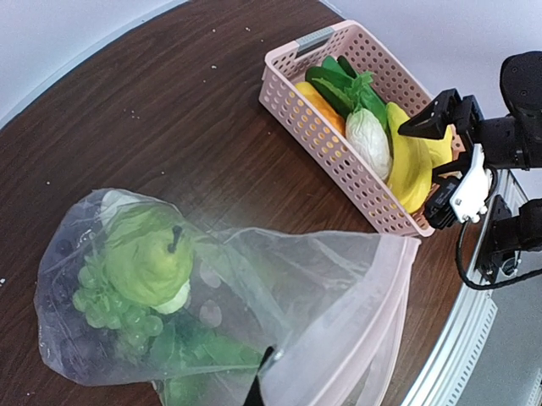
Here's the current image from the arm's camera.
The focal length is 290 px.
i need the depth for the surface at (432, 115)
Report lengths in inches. It's 10.2 inches away.
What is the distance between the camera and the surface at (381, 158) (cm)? About 32.4 centimetres from the camera.
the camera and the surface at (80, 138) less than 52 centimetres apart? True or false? true
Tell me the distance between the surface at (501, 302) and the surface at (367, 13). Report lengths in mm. Roughly 679 millimetres.
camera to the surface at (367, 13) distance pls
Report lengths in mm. Estimated at 504 millimetres.
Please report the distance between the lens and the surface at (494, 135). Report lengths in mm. 225 millimetres from the camera.
